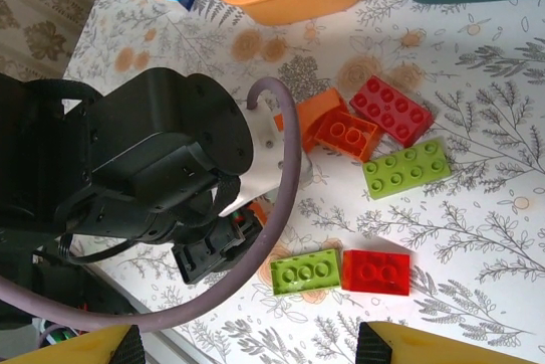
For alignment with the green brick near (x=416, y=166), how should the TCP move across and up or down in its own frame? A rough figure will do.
Right by 14 centimetres, down by 4 centimetres
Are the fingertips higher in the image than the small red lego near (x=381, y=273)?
No
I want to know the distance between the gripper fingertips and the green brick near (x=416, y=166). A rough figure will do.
Roughly 26 centimetres
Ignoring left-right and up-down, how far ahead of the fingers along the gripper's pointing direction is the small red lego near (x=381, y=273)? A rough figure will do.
Roughly 18 centimetres
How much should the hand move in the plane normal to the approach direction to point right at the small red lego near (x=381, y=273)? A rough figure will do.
Right by 11 centimetres, down by 11 centimetres
